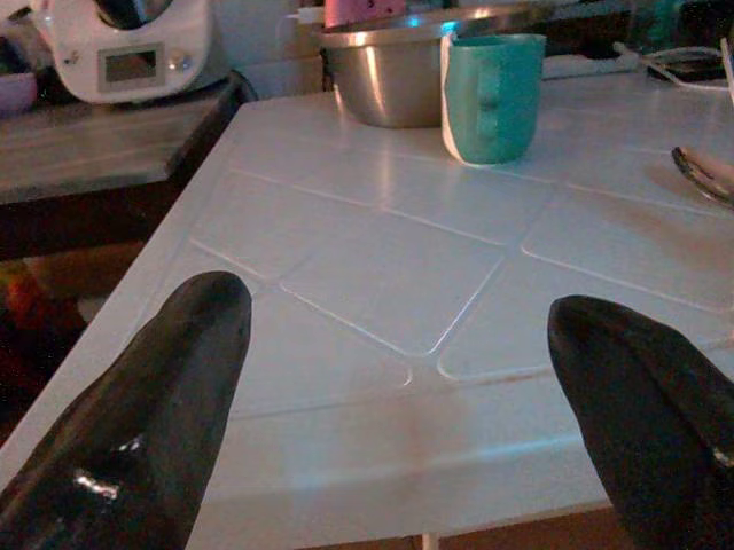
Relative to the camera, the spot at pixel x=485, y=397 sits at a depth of 18cm.
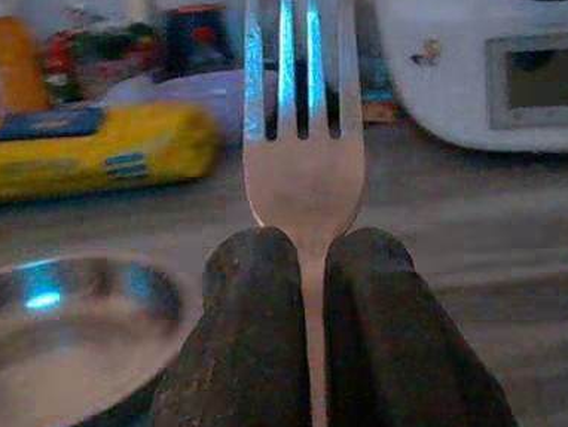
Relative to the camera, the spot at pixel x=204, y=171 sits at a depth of 51cm.
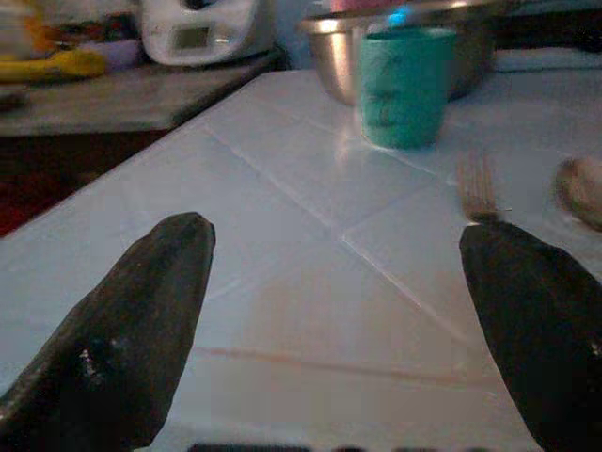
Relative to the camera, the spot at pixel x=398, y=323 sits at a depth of 17cm.
